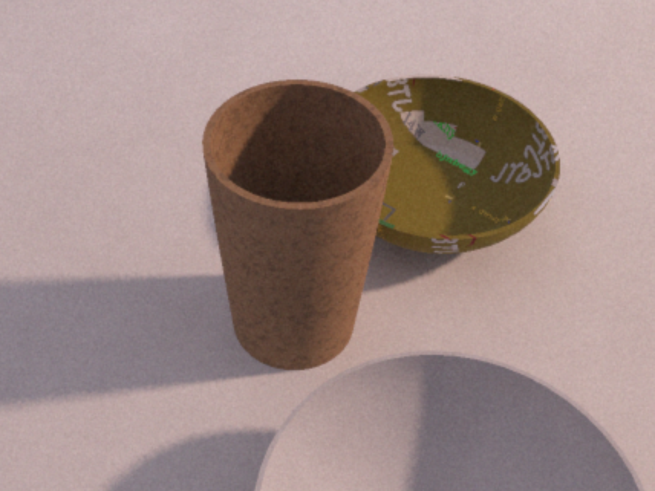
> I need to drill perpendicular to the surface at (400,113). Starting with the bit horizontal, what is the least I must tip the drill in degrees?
36
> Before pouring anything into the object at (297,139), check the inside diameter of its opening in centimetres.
6.0
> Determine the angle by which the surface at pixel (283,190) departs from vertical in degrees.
4
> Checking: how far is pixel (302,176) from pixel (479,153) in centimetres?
12.5
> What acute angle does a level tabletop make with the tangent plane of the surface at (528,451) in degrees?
45
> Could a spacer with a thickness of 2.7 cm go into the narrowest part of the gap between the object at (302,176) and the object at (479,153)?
no
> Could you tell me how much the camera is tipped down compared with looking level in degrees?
49
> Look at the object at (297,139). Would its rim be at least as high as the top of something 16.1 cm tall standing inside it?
no
